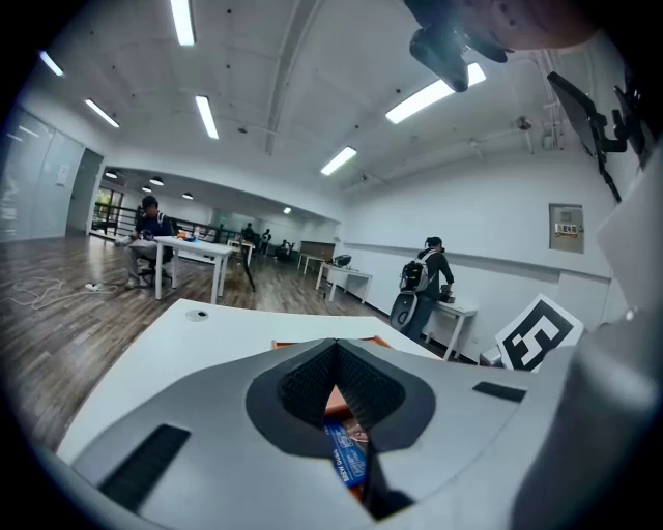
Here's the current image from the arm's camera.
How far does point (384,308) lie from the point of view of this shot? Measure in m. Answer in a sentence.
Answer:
I'd estimate 3.14 m.
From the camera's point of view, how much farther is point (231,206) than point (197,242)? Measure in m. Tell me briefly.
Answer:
Roughly 3.11 m.
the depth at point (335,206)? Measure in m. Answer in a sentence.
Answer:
That's 4.84 m.
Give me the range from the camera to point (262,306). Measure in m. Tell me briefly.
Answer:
Somewhere near 2.14 m.
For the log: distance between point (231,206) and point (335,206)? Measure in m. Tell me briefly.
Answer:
Approximately 3.62 m.
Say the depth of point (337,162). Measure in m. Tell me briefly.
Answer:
2.72 m.
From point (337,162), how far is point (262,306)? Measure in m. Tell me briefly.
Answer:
Close to 2.88 m.
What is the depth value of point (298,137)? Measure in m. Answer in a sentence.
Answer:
The depth is 2.89 m.
